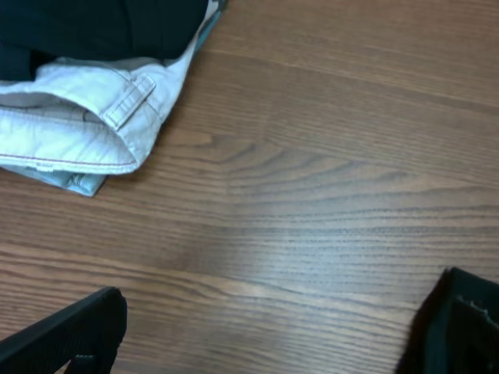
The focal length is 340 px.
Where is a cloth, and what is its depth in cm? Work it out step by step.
Position in the image: (73, 123)
Opposite edges: (73, 59), (81, 172)
Span in the image = √((81 − 73)² + (172 − 59)²) = 113 px
Real span ≈ 7.6 cm
Depth = focal length × real span ÷ span in the image = 340 × 7.6 ÷ 113 = 22.9 cm
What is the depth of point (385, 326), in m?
0.283
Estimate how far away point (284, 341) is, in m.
0.270
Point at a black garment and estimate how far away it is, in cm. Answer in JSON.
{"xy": [101, 30], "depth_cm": 21.6}
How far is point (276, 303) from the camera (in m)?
0.277
